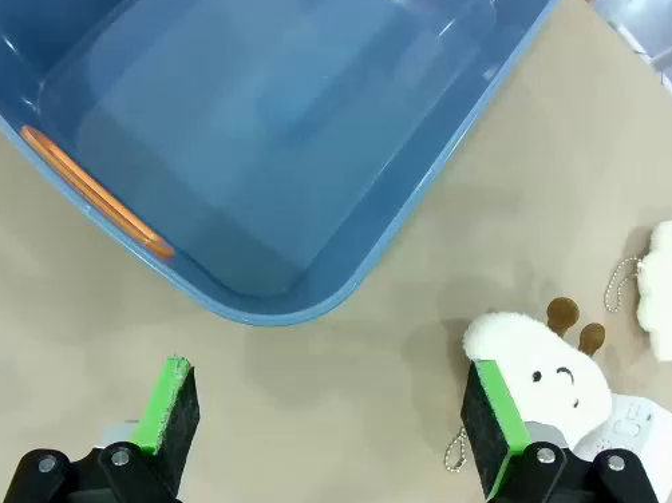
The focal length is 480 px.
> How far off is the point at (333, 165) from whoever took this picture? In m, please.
Approx. 0.257 m.
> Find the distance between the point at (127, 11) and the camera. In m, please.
Approx. 0.240 m.
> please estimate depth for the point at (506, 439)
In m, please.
Approx. 0.098 m.
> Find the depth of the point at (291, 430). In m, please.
Approx. 0.246 m.
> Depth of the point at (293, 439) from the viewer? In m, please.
Approx. 0.246 m.
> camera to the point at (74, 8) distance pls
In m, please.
Approx. 0.207 m.
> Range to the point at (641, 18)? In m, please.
Approx. 1.401 m.
